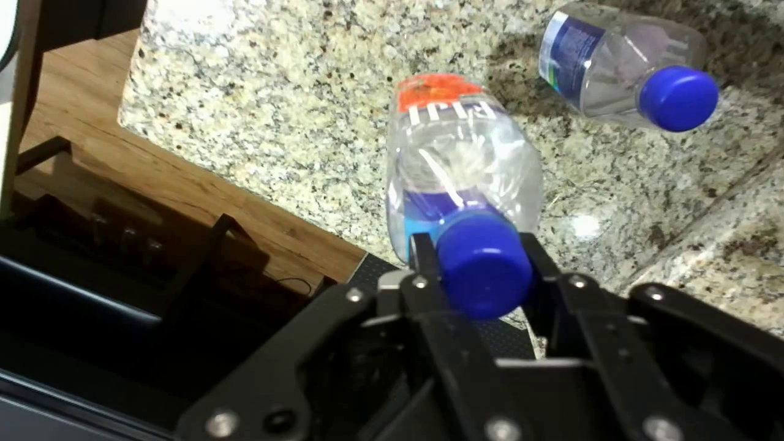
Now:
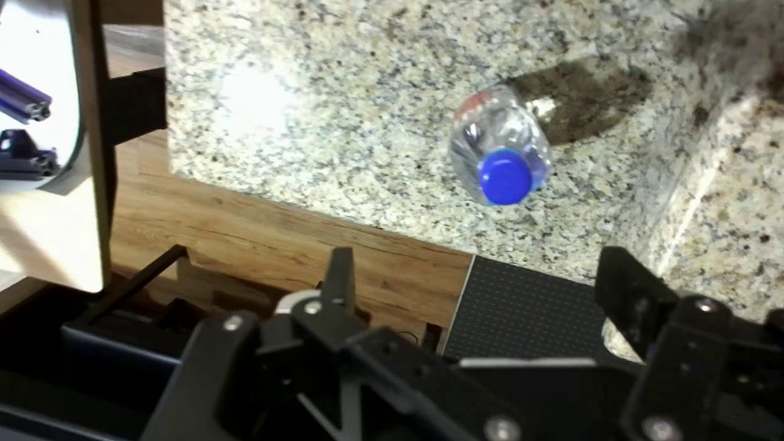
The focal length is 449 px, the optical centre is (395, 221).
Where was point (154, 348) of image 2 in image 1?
[20, 257]
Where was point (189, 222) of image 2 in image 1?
[79, 115]
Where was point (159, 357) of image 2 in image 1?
[26, 269]
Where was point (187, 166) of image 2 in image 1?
[142, 124]
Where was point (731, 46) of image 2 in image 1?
[700, 189]
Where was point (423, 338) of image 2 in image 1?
[316, 288]
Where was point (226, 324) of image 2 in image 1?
on the gripper
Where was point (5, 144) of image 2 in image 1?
out of view
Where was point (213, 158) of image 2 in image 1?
[177, 125]
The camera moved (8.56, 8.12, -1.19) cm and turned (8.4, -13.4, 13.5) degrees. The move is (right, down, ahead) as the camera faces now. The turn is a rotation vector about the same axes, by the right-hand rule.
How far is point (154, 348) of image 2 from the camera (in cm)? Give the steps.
Same point in image 1: (20, 257)
Lens distortion: small
With the camera's turn undone = (20, 257) rotated by (-8.4, 13.4, -13.5) degrees = (185, 381)
Parallax in y = 381 - 348 = 33 px
Pixels from centre = 381 - 221 = 160 px
Depth = (focal length * move down - pixels from centre * move ahead) / parallax = (449 * 8.12 - 160 * (-1.19)) / 33 = (3645.88 - (-190.4)) / 33 = 3836.28 / 33 = 116.3 cm
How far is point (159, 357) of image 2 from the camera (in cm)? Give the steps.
Same point in image 1: (26, 269)
Lens distortion: small
With the camera's turn undone = (26, 269) rotated by (-8.4, 13.4, -13.5) degrees = (191, 391)
Parallax in y = 391 - 357 = 34 px
Pixels from centre = 391 - 221 = 170 px
Depth = (focal length * move down - pixels from centre * move ahead) / parallax = (449 * 8.12 - 170 * (-1.19)) / 34 = (3645.88 - (-202.3)) / 34 = 3848.18 / 34 = 113.2 cm
